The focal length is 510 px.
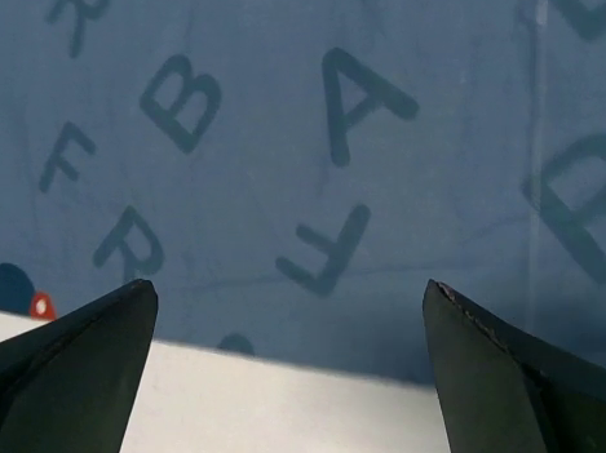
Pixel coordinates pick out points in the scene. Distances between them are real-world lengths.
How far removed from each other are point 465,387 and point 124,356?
0.267 ft

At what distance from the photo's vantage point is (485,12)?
228 mm

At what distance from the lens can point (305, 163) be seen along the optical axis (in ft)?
0.90

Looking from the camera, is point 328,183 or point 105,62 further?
point 105,62

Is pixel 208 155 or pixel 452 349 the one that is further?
pixel 208 155

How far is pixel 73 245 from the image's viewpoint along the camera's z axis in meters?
0.36

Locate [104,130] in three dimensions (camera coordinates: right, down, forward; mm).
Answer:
(-133, -64, 339)

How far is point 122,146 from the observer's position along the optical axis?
0.33 metres

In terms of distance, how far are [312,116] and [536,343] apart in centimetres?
19.7

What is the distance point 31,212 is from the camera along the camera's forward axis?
0.38 metres

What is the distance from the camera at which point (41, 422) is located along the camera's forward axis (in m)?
0.09

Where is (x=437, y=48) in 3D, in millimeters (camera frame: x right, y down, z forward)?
(63, -84, 239)

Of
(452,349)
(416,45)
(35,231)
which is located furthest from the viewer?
(35,231)

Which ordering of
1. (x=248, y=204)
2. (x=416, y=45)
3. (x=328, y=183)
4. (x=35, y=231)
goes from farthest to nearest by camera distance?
(x=35, y=231)
(x=248, y=204)
(x=328, y=183)
(x=416, y=45)

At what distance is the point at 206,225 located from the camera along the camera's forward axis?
306mm

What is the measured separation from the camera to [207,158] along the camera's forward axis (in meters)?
0.30

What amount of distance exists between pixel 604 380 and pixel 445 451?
0.20m

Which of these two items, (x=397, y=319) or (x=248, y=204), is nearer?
(x=397, y=319)

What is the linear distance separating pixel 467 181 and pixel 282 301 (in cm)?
12.0

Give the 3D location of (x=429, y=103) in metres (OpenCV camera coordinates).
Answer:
(0.061, -0.059, 0.242)

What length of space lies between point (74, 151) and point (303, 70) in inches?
7.15

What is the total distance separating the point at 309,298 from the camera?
278 millimetres

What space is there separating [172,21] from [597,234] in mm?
259
